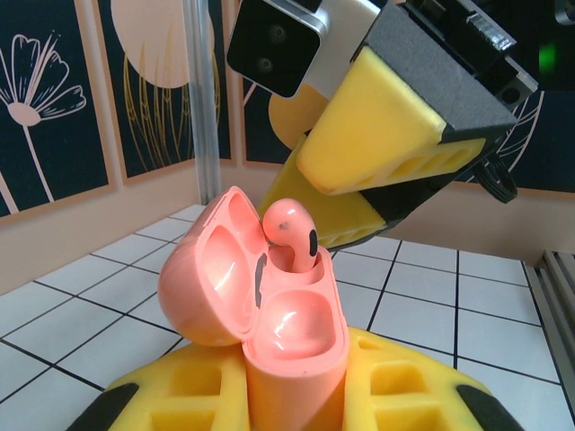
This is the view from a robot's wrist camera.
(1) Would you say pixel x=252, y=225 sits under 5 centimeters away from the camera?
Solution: no
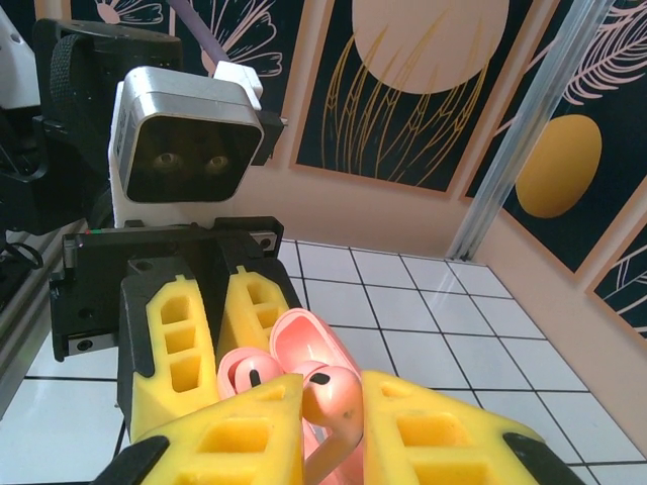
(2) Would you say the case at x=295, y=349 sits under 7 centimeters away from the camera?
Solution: no
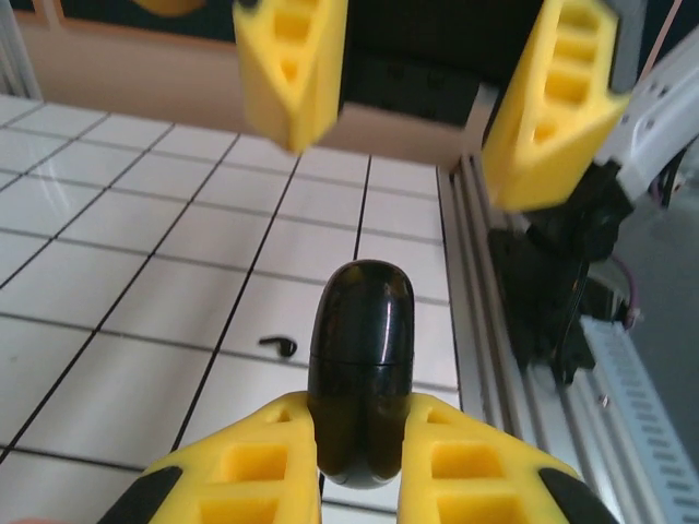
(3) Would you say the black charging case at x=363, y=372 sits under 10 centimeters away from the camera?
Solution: yes
